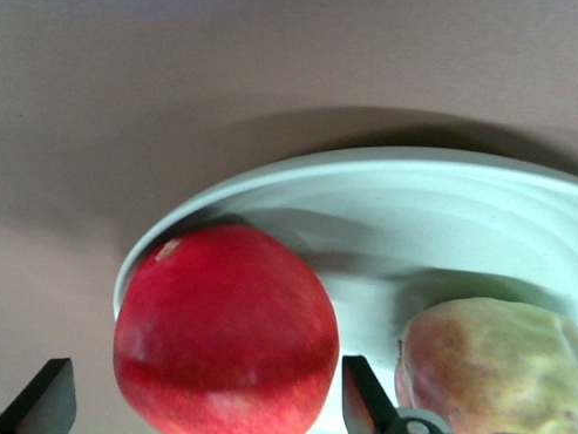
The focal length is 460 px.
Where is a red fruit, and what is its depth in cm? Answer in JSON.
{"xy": [226, 353], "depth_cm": 13.1}
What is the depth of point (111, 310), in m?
0.251
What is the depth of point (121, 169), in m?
0.175
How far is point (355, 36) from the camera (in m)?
0.121
